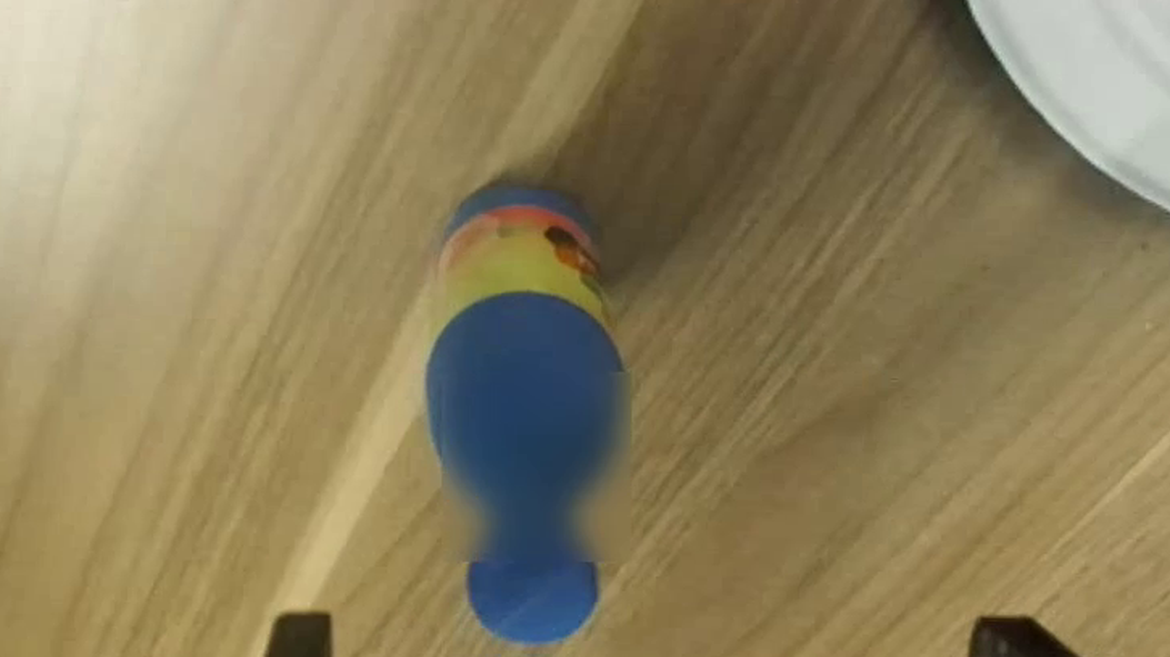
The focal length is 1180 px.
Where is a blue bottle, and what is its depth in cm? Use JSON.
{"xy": [526, 392], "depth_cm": 17.8}
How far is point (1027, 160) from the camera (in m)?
0.229
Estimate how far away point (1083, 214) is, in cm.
23.5
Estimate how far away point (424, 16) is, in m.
0.217
